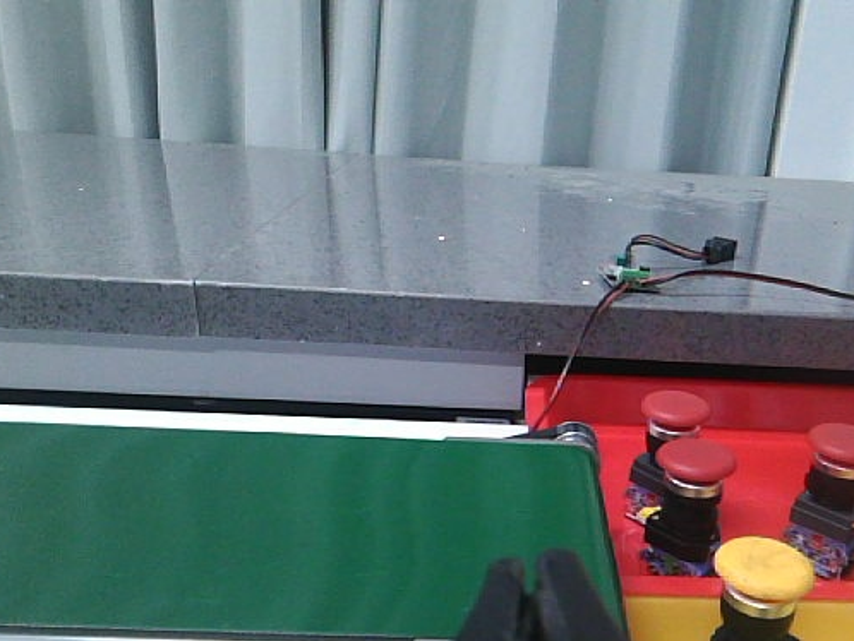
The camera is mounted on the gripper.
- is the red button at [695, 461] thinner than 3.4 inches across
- Yes
